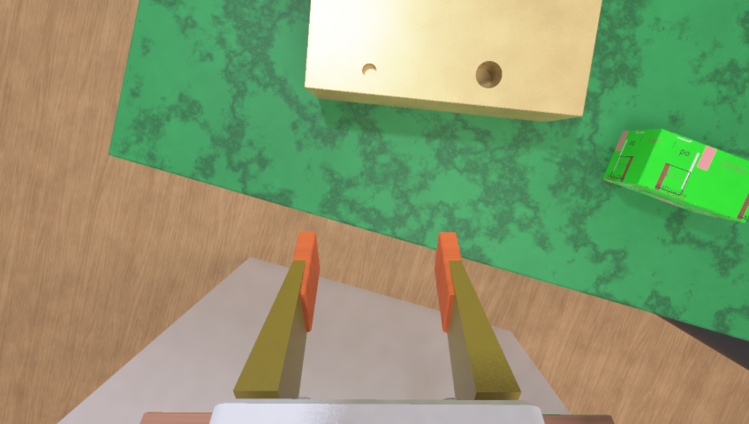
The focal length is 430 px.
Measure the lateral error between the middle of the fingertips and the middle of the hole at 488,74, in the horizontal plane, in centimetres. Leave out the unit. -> 12
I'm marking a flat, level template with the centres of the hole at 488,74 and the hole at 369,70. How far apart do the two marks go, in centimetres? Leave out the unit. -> 8
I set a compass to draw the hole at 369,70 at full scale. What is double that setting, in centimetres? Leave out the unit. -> 1
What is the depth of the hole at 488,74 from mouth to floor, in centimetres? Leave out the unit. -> 3
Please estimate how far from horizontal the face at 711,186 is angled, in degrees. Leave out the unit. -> 0
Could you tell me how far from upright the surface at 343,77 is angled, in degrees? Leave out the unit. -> 90
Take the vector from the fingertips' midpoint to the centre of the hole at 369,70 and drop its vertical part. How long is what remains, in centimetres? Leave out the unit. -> 9
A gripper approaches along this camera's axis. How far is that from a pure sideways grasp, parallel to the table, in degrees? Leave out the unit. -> 82
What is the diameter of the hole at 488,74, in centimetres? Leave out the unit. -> 2
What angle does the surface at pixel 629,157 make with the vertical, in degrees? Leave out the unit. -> 0
